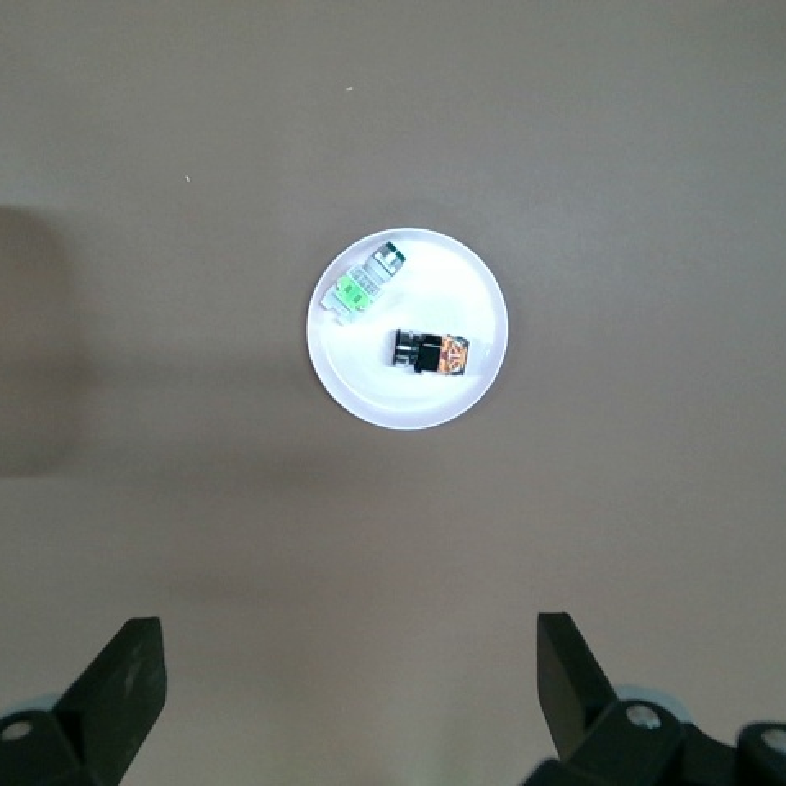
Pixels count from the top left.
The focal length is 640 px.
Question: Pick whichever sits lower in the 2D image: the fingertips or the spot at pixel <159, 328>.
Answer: The fingertips.

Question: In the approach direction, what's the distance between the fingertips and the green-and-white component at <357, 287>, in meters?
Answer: About 0.415 m.

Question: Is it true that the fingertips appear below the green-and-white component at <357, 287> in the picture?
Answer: Yes.

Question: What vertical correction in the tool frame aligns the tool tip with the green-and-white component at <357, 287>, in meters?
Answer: 0.109 m up.

